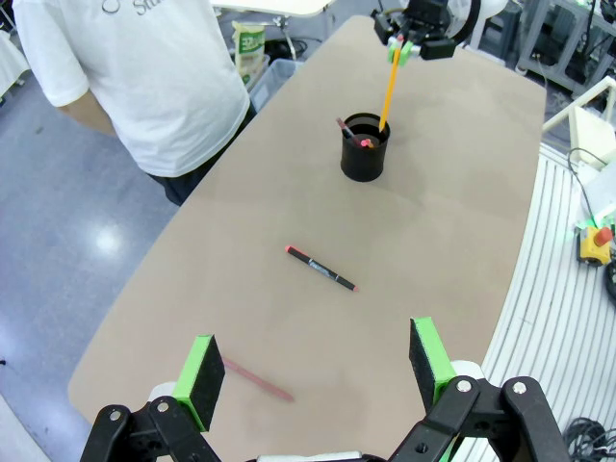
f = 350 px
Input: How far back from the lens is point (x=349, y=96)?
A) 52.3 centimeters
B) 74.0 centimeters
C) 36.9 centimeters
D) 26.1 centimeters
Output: B
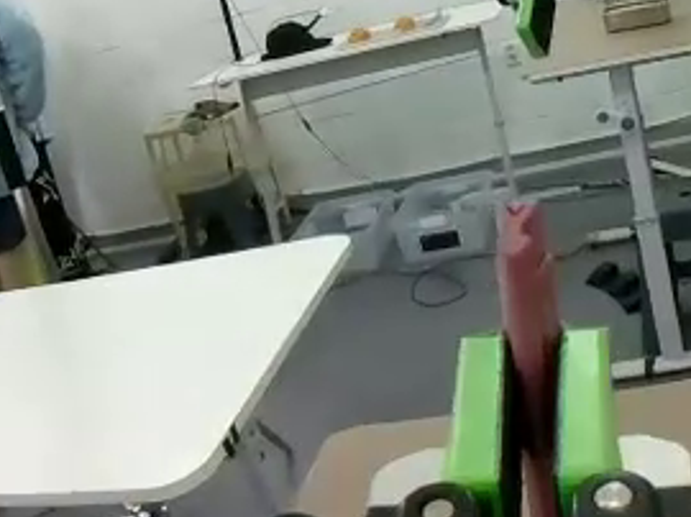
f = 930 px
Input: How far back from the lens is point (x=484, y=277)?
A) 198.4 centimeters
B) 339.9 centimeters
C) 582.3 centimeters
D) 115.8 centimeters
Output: B
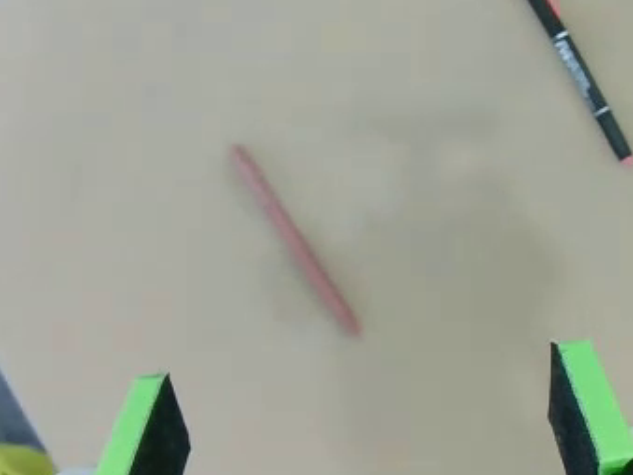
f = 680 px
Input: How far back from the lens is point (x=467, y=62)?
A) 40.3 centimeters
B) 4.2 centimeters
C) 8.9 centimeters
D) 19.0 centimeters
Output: A
